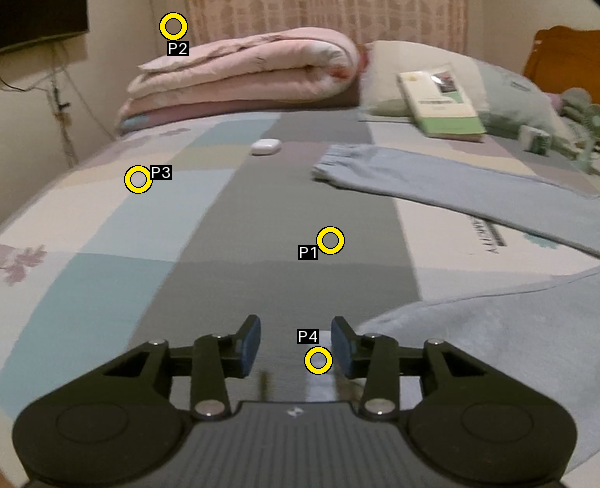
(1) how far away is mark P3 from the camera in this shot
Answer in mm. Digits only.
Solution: 485
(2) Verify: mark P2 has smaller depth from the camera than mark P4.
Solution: No
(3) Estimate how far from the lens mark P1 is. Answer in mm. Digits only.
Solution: 288
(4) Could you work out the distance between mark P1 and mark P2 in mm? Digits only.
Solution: 2619
